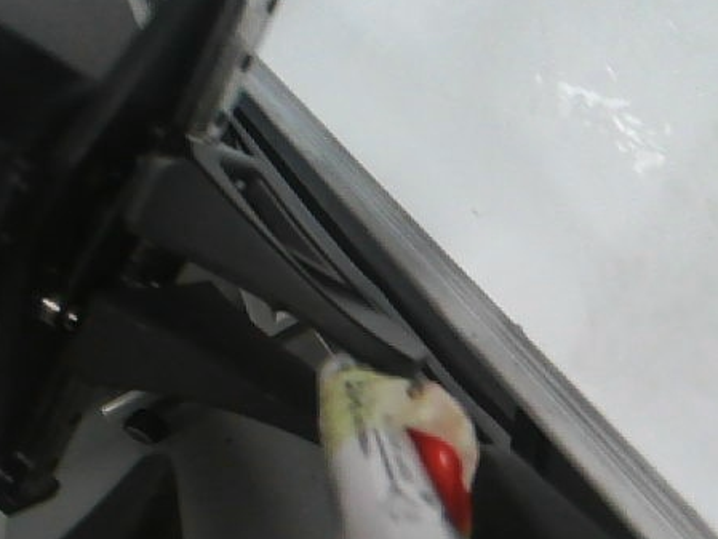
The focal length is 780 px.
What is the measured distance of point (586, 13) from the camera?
29.3 cm

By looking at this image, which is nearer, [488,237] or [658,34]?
[658,34]

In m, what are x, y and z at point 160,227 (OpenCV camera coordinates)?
(-0.042, -0.009, 0.166)

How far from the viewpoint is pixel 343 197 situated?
1.227ft

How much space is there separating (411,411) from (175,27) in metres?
0.10

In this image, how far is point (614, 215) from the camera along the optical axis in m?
0.28

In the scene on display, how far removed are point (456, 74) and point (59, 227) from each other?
207mm

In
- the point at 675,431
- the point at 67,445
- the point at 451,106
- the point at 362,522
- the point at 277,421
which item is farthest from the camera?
the point at 451,106

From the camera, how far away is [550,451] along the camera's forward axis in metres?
0.29

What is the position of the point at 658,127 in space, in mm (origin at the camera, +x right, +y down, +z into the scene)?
(100, -48, 271)

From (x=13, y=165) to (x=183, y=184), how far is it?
0.124ft

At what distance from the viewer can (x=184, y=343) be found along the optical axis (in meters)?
0.17

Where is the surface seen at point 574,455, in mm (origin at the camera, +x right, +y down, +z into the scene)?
(75, 65, 276)

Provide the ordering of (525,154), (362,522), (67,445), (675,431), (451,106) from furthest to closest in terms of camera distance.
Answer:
(451,106) > (525,154) > (675,431) > (67,445) > (362,522)

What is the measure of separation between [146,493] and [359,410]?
4.7 cm

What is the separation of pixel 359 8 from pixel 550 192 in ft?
0.48

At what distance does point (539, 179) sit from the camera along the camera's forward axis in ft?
0.99

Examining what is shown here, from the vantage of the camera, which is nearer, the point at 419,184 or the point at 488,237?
the point at 488,237

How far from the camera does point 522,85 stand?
31.0 cm

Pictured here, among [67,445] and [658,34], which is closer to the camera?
[67,445]

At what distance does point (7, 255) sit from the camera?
0.18 m

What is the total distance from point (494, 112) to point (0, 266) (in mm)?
206

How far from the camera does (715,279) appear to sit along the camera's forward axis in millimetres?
254
